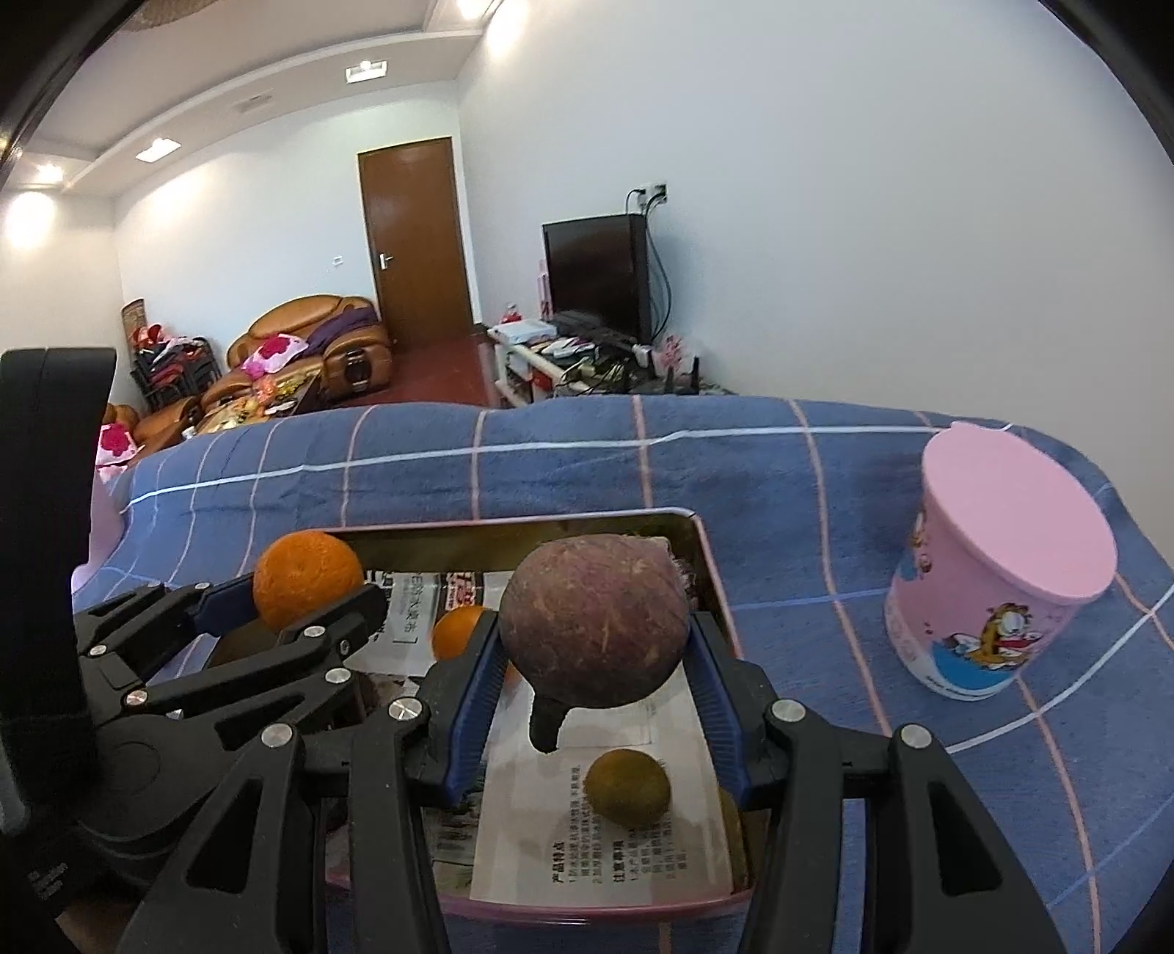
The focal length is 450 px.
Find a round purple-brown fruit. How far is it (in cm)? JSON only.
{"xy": [597, 620], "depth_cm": 8.9}
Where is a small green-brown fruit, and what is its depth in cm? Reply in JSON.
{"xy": [626, 788], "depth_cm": 11.6}
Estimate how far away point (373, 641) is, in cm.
19.2
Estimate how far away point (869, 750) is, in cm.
6.1
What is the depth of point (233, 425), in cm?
147.2
